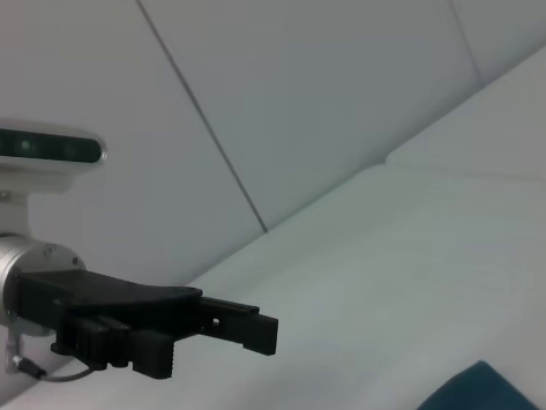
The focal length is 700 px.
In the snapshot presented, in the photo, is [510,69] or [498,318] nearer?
[498,318]

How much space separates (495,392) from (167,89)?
55.2 centimetres

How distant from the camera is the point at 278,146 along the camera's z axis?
90.4 cm

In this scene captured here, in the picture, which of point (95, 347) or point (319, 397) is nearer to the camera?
point (95, 347)

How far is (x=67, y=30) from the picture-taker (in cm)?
78.7

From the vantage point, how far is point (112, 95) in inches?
32.21

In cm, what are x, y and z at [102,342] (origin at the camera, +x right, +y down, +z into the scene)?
(-8.3, 6.7, 34.0)

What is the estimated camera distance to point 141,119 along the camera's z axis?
83.5 cm

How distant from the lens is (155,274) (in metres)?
0.88

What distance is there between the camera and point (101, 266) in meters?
0.85

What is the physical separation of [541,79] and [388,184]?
251 mm

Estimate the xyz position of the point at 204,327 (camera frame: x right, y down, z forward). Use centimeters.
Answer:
(-4.0, 7.2, 41.1)

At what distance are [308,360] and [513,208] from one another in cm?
23.5

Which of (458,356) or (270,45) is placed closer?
(458,356)

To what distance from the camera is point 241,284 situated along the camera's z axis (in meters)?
0.80

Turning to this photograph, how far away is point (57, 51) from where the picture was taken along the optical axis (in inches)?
31.00

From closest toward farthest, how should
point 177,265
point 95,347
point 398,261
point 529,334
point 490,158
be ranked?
point 95,347 → point 529,334 → point 398,261 → point 490,158 → point 177,265

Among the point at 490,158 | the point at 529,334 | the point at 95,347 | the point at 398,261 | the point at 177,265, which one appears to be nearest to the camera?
the point at 95,347

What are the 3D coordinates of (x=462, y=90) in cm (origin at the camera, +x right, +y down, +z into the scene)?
(26.5, -16.0, 98.4)

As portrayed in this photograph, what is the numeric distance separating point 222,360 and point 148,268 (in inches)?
10.15

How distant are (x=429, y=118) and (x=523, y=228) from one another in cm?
40.3

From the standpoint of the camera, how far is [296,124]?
90.6 cm

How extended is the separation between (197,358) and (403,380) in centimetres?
25.5
